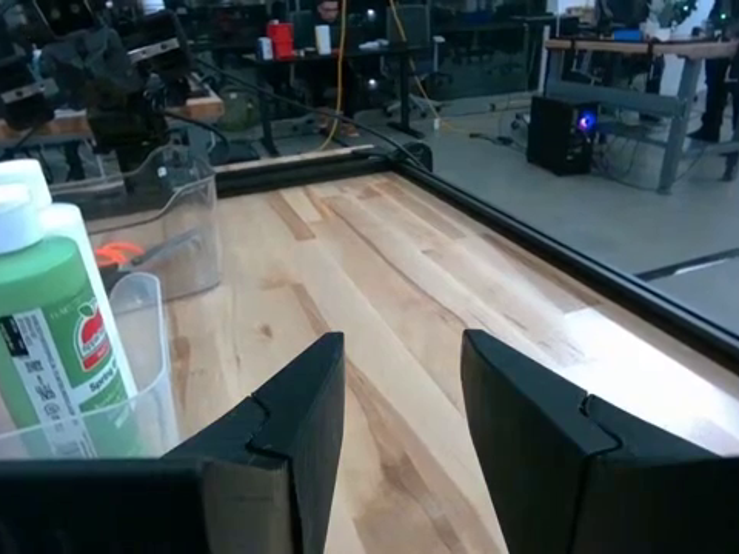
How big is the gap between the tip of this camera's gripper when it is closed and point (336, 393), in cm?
2.8

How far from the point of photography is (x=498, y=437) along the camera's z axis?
3.43 inches

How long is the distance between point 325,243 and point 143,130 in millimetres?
276

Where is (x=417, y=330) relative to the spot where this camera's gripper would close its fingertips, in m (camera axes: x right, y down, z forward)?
(0.029, 0.024, 0.290)

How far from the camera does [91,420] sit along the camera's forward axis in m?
0.21

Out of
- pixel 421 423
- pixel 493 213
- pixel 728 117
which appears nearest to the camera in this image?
pixel 421 423

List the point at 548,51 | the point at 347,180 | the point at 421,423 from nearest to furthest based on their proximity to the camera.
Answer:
the point at 421,423 → the point at 347,180 → the point at 548,51

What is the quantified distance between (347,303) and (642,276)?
84.51 inches

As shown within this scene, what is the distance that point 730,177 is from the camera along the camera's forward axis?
328.1 centimetres

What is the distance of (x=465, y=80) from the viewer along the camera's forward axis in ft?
16.95

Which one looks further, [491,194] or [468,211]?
[491,194]

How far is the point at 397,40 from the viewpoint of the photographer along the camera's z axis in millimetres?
4569

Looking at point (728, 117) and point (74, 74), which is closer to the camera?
point (74, 74)

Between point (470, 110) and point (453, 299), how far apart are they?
5.18 metres

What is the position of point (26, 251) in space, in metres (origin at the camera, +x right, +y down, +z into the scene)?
(-0.143, -0.011, 0.207)

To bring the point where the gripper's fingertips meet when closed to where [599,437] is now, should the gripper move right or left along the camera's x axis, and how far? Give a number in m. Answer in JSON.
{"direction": "right", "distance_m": 0.019}

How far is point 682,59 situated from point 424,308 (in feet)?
10.93

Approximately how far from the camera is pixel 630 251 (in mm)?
2425

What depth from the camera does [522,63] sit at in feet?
17.28

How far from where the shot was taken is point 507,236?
54.6cm

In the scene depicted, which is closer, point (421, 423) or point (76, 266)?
point (76, 266)

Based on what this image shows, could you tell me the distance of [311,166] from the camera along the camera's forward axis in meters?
0.78

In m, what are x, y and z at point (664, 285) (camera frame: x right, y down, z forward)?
(1.251, 0.036, 2.131)

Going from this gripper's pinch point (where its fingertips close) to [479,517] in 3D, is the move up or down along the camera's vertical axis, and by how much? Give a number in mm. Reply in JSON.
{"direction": "down", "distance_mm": 101}

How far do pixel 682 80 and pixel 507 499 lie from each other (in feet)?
11.64

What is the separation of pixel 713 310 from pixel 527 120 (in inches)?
114.08

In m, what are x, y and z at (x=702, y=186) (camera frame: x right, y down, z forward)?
(2.113, -0.571, 3.176)
